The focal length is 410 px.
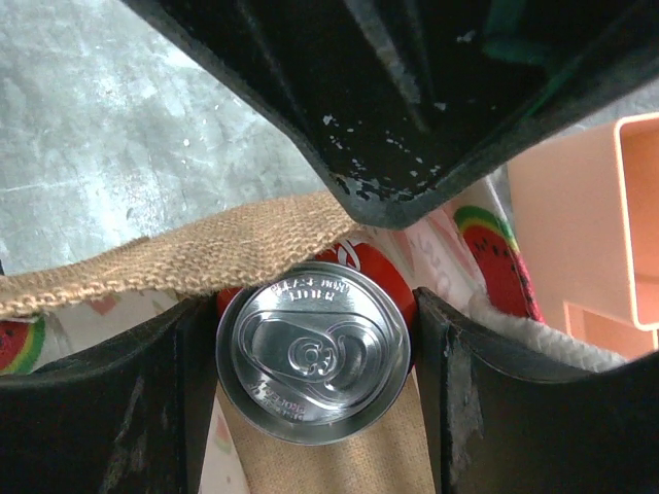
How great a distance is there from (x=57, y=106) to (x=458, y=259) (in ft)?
0.763

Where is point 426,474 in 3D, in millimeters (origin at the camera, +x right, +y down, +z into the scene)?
(55, 142, 248)

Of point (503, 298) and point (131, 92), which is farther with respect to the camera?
point (131, 92)

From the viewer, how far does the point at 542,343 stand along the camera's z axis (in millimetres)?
87

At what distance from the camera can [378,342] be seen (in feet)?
0.357

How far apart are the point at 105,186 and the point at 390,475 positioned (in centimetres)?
24.0

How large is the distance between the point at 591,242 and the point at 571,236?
1.3 centimetres

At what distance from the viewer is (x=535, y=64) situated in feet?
0.134

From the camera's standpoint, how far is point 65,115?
22.4 cm

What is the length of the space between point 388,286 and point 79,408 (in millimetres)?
78

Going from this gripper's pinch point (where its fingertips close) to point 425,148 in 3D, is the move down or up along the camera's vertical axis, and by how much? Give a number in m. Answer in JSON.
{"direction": "up", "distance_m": 0.030}

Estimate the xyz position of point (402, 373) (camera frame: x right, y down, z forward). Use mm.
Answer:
(18, 36, 112)

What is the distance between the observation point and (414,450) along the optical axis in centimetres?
24.6

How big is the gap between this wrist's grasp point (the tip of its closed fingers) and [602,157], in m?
0.121

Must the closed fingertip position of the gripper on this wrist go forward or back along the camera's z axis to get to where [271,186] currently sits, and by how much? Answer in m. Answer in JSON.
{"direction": "forward", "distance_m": 0.083}

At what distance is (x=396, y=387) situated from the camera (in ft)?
0.366

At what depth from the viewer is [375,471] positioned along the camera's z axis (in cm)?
24.5

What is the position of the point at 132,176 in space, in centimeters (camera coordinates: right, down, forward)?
(-11.6, -3.8, 22.8)

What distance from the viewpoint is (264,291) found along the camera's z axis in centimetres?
10.8

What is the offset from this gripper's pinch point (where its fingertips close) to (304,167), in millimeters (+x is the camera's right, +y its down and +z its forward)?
(-16, -61, 83)

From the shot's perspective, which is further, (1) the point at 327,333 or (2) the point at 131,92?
(2) the point at 131,92

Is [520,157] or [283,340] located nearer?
[283,340]

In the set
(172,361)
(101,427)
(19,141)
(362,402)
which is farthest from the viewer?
(19,141)

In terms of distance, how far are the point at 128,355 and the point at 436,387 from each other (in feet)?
0.253

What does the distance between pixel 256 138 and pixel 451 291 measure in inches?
5.98

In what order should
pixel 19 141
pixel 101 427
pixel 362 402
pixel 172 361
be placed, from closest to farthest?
pixel 101 427 → pixel 172 361 → pixel 362 402 → pixel 19 141

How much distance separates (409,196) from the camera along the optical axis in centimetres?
6.8
